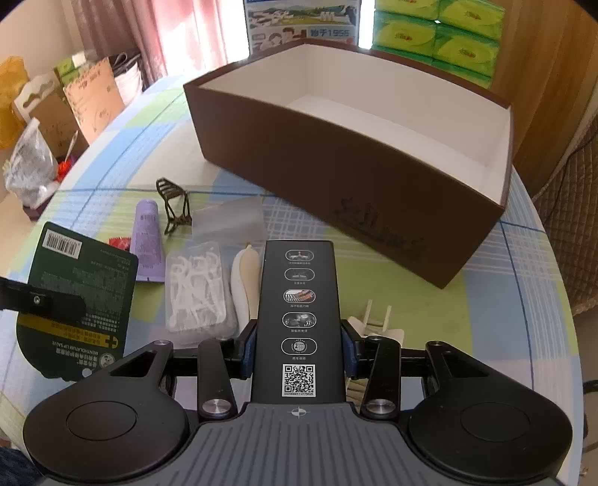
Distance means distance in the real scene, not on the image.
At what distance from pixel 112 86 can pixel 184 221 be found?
127.5cm

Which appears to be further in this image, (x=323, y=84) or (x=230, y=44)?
(x=230, y=44)

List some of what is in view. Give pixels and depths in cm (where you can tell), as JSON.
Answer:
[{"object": "white clip", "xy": [391, 334]}, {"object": "black FLYCO box", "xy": [299, 299], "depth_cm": 11.7}, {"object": "large open brown box", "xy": [336, 168], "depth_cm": 21.9}, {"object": "clear floss pick case", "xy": [197, 288]}, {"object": "dark green lip salve card", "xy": [82, 283]}]

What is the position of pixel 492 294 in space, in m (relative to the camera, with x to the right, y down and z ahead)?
(0.198, 0.038, 0.232)

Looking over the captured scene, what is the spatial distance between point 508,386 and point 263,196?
0.30m

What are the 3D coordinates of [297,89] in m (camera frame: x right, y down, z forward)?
(-0.001, -0.288, 0.417)

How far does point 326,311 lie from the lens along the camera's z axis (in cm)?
11.3

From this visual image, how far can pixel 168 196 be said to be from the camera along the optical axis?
28.3cm

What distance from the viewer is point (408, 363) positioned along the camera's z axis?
83 millimetres

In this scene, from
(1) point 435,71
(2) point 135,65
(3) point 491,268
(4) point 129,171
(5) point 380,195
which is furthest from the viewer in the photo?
(2) point 135,65

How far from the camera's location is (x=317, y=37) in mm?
414

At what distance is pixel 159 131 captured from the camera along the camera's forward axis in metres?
0.42

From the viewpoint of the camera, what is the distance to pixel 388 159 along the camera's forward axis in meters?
0.18

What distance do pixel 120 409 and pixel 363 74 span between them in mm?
463

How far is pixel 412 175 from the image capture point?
0.17m

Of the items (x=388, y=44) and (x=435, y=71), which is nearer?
(x=435, y=71)

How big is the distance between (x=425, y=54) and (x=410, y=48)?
32 mm

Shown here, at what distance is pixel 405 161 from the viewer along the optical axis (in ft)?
0.56
